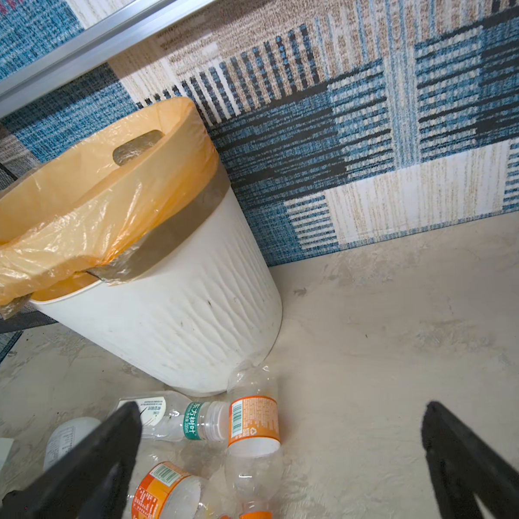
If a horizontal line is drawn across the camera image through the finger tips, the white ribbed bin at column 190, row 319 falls above it.
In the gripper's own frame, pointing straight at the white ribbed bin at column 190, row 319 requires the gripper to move down.
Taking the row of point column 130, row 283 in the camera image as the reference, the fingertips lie below it.
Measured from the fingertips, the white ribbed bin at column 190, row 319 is 23 centimeters away.
